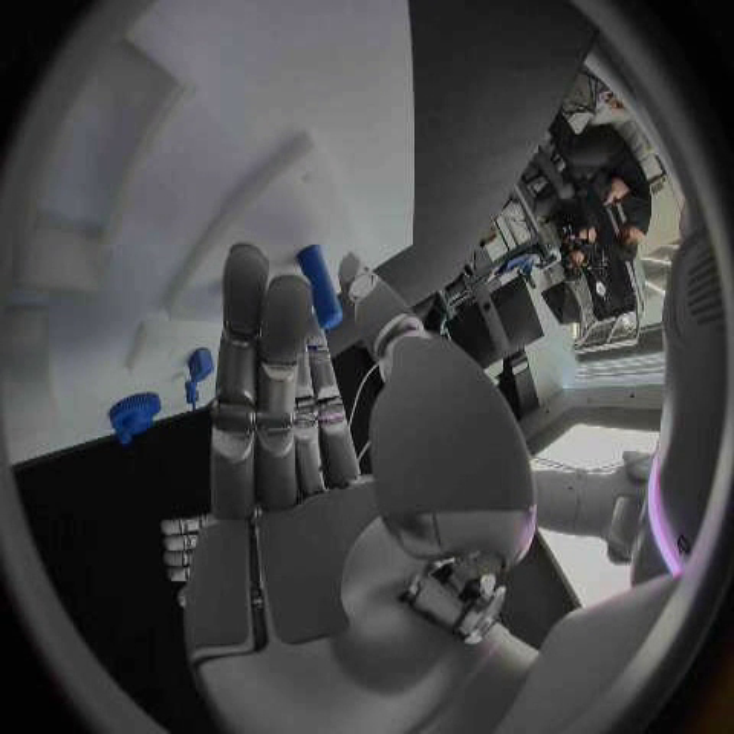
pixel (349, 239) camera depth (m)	0.140
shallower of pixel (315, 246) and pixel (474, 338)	pixel (315, 246)
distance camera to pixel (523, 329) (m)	0.871
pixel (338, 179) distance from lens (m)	0.088
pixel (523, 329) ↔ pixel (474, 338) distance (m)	0.277
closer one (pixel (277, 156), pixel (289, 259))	pixel (277, 156)
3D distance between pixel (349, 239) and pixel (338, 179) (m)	0.053
